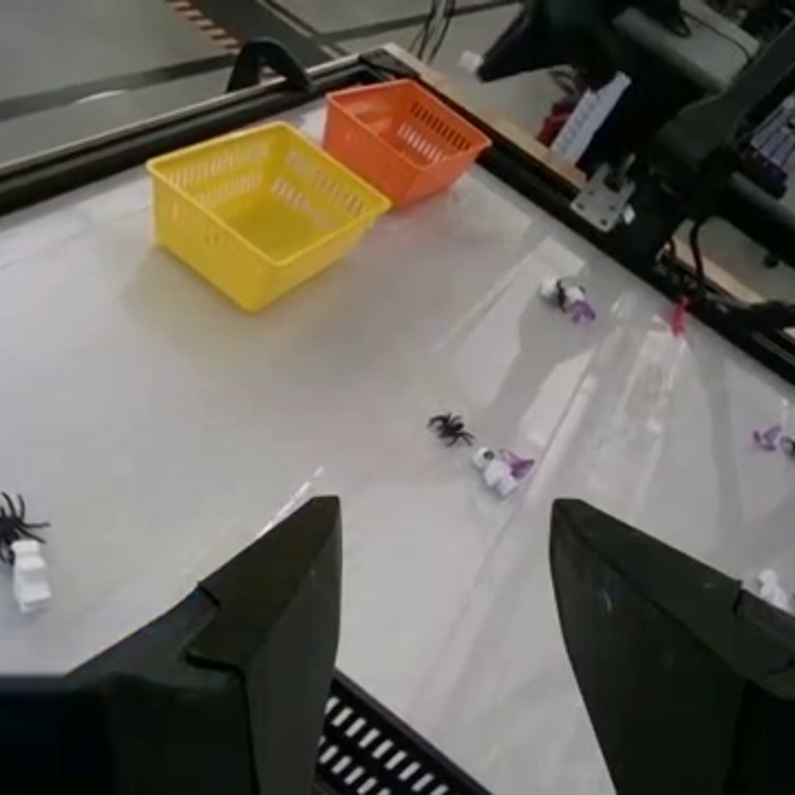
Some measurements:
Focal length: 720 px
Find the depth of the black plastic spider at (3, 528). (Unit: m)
I'd estimate 0.322 metres.
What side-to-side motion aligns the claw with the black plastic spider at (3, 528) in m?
I'd say 0.183 metres left.
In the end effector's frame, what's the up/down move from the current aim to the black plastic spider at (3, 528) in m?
Target offset 0.108 metres down.
